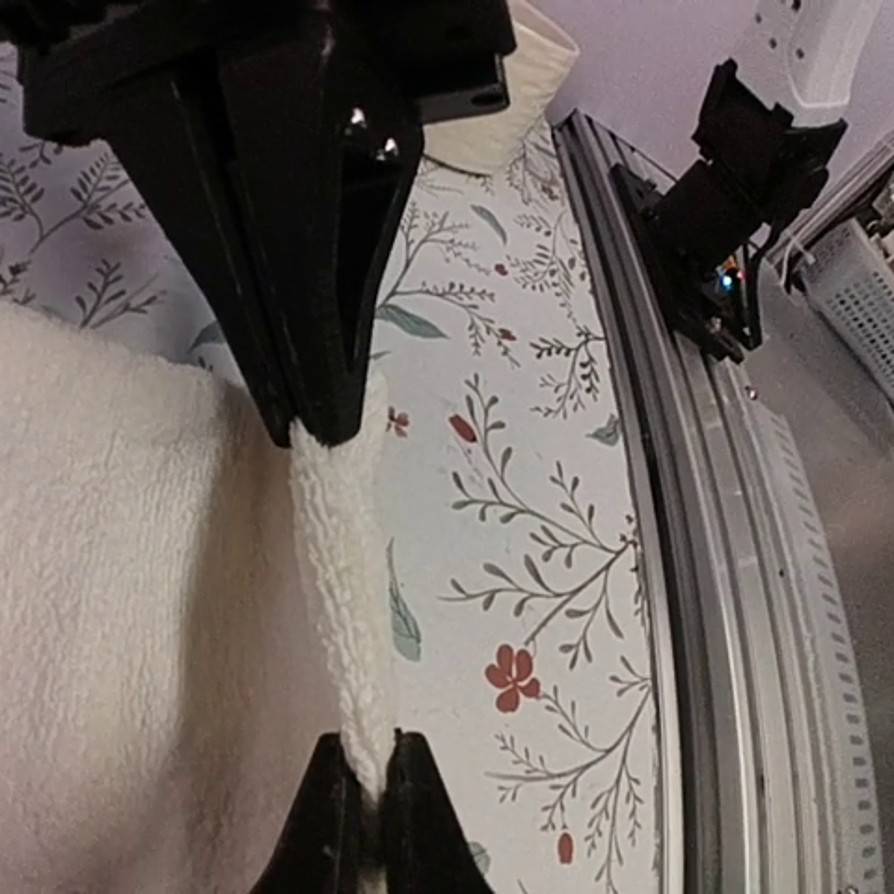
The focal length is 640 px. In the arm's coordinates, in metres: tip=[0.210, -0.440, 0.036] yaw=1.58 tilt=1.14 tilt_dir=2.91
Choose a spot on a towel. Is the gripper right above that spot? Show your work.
Towel: pixel (4, 615)
Where the gripper would land: (293, 776)
Gap right in the picture: about -0.063 m
Gap up in the picture: about 0.020 m
Picture right, in the arm's axes = (cos(yaw), sin(yaw)) = (cos(1.58), sin(1.58)) = (-0.009, 1.000)
Picture up, in the arm's axes = (-sin(yaw), cos(yaw)) = (-1.000, -0.009)
Move = gap right * picture right + gap up * picture up = -0.063 * (-0.009, 1.000) + 0.020 * (-1.000, -0.009) = (-0.019, -0.063) m
New position = tip + move = (0.210, -0.440) + (-0.019, -0.063) = (0.191, -0.503) m
Length of the move = sqrt((-0.019)^2 + (-0.063)^2) = 0.066 m
Lined up (within 0.02 m)? 0.066 >= 0.02, so no
